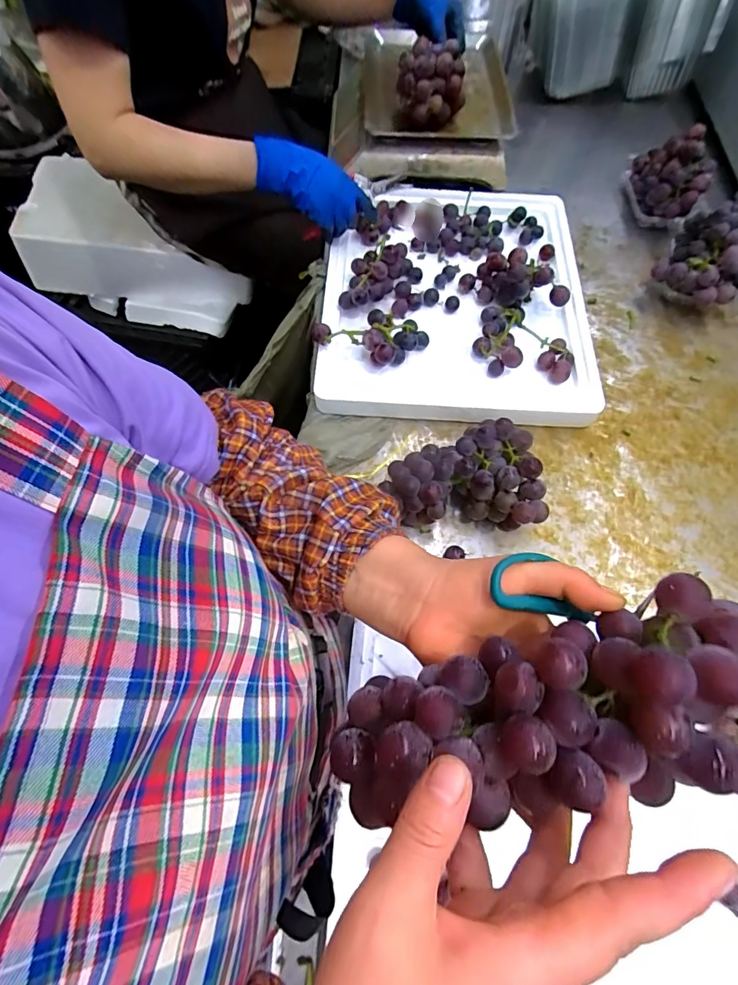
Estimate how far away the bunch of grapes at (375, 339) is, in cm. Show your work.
Edges: (320, 322), (417, 351)
Actual size ≈ 14.4 cm
Size in pixels = √((417 - 320)² + (351 - 322)²) = 101 px
Focal length ≈ 440 px
Depth = focal length × actual size / size in pixels = 440 × 14.4 / 101 = 62.7 cm
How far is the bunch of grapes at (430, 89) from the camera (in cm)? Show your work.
Edges: (424, 37), (424, 130)
Actual size ≈ 15.5 cm
Size in pixels = 130 - 37 = 93 px
Depth = focal length × actual size / size in pixels = 440 × 15.5 / 93 = 73.3 cm
